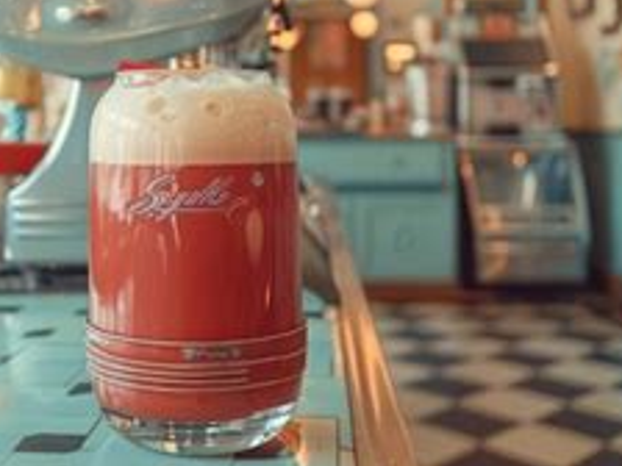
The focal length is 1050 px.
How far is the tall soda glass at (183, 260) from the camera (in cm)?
76.8
